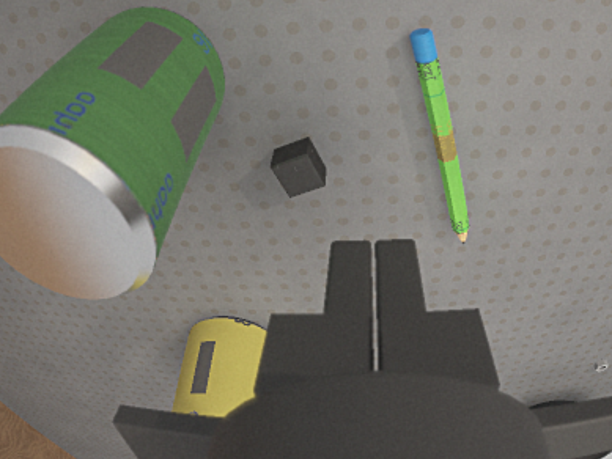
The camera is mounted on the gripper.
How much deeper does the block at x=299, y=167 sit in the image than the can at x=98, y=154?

0.106 m

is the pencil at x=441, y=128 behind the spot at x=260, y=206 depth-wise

Nope

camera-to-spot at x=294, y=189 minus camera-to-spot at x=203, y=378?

-0.072 m

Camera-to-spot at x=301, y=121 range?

0.224 m

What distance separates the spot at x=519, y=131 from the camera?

0.216 m

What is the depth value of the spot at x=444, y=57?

0.193 m

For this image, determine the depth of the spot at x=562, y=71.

0.190 m

